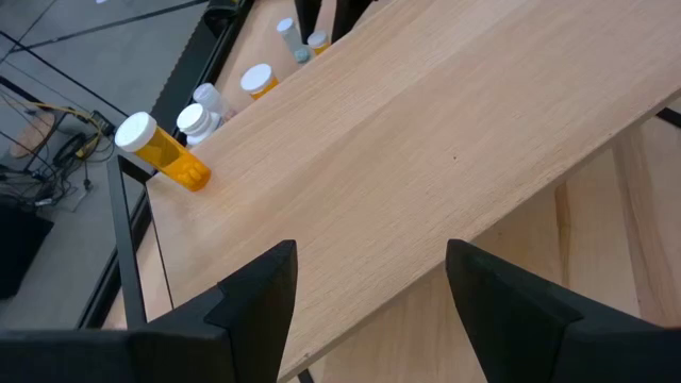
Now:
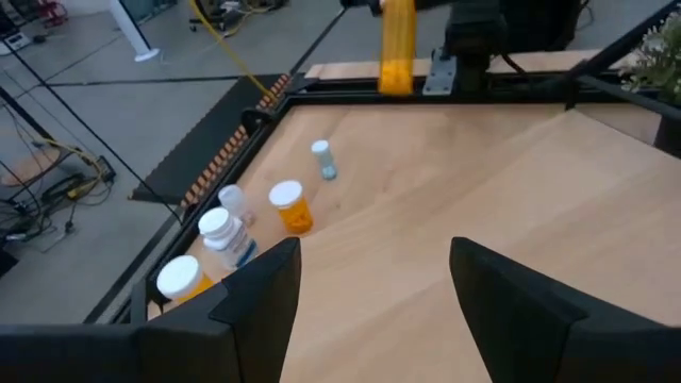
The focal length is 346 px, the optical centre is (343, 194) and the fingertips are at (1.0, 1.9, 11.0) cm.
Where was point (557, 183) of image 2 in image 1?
out of view
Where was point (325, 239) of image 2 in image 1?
[282, 89]
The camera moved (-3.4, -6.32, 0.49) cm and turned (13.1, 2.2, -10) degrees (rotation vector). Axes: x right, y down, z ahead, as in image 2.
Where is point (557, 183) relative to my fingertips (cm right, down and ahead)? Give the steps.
Same point in image 1: out of view, so can't triangulate
Depth by eye ≈ 26.5 cm
Right of the camera ≈ 16.6 cm
Down from the camera ≈ -0.9 cm
Offset = (right, down, depth) - fingertips = (16.6, -0.9, 26.5) - (1.0, 1.9, 11.0) = (15.6, -2.8, 15.5) cm
If I closed now, would that point be between the fingertips? no
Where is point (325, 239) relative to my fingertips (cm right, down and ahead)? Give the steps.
Same point in image 1: (282, 89)
Lens distortion: small
Corrected for the turn = (282, 89) rotated by (-13.1, -2.2, 10) degrees = (283, 161)
Shift in y = 161 - 239 = -78 px
Pixels from centre = 161 - 194 = -33 px
Depth = (focal length * move down - pixels from centre * move ahead) / shift = (346 * (-6.32) - (-33) * 0.49) / (-78) = (-2186.72 - (-16.17)) / (-78) = -2170.55 / (-78) = 27.8 cm
Right of the camera = (x - centre x) * depth / focal length = (325 - 343) * 27.8 / 346 = -1.4 cm
Down from the camera = (y - centre y) * depth / focal length = (239 - 194) * 27.8 / 346 = 3.6 cm
Offset = (right, down, depth) - fingertips = (-1.4, 3.6, 27.8) - (1.0, 1.9, 11.0) = (-2.4, 1.7, 16.8) cm
If I closed now, would that point be between the fingertips? no
